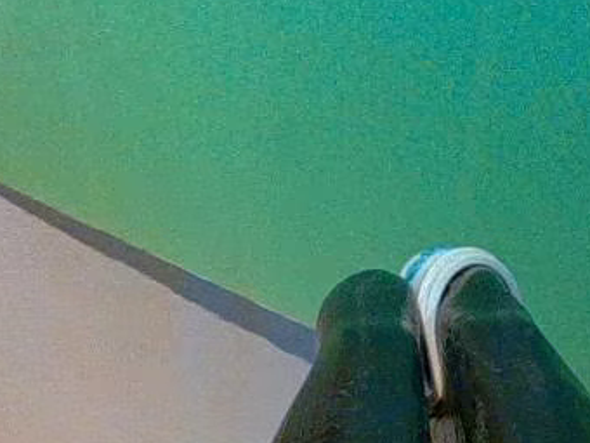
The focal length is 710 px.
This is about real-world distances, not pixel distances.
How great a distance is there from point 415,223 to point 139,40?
6.51 inches

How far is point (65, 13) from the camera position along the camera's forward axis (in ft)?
1.25

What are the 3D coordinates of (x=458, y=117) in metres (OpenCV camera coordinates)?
(0.060, -0.038, 0.252)

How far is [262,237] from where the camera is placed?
1.146 feet

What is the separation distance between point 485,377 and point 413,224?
0.22 meters

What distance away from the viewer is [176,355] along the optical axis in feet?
1.53

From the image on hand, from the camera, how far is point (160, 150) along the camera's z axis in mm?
375

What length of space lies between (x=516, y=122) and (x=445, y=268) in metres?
0.16

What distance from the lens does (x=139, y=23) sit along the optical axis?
346 millimetres

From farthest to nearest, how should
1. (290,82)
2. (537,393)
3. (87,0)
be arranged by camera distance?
(87,0) > (290,82) > (537,393)

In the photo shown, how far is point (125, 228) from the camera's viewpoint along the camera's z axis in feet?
1.40

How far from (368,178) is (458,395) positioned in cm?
22.3

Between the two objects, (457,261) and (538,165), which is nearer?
(457,261)

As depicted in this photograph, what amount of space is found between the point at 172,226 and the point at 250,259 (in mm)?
58

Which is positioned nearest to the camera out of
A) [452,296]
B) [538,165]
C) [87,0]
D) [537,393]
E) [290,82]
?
[537,393]

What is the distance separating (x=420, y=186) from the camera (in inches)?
10.86

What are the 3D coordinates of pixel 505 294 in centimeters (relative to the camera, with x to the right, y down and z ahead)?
(2.6, 0.9, 8.4)

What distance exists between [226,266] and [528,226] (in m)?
0.18

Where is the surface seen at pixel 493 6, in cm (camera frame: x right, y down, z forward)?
(6.6, -7.1, 22.8)

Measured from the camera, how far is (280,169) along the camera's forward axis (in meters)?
0.32

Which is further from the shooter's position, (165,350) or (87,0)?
(165,350)

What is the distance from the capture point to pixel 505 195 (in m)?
0.25
